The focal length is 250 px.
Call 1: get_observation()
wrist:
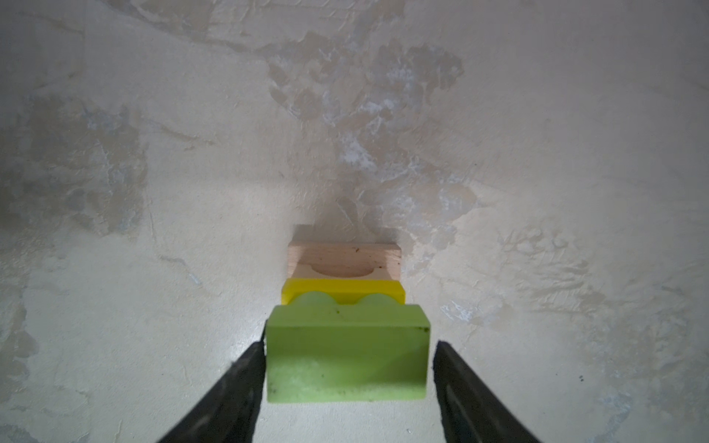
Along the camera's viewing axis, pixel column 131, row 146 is 6.4 in out.
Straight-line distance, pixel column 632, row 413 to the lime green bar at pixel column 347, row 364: 11.2 in.
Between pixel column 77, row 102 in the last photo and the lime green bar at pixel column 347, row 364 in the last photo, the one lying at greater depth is pixel column 77, row 102 in the last photo.
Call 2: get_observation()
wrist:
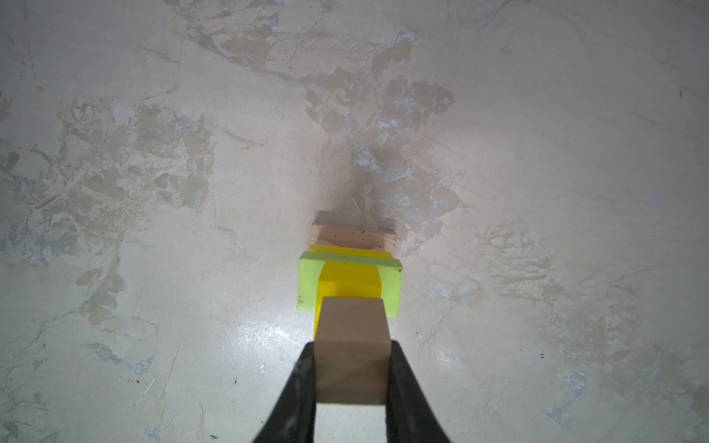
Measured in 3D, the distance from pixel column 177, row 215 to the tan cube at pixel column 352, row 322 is 8.6 in.
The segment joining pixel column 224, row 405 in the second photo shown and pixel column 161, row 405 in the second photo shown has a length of 2.6 in.
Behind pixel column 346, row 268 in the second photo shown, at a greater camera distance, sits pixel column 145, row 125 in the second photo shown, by 3.5 in.
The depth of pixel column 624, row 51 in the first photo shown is 6.7 in.
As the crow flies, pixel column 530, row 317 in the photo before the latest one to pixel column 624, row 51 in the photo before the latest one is 7.3 in.
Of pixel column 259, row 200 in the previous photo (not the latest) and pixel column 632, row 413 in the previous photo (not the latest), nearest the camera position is pixel column 259, row 200 in the previous photo (not the latest).
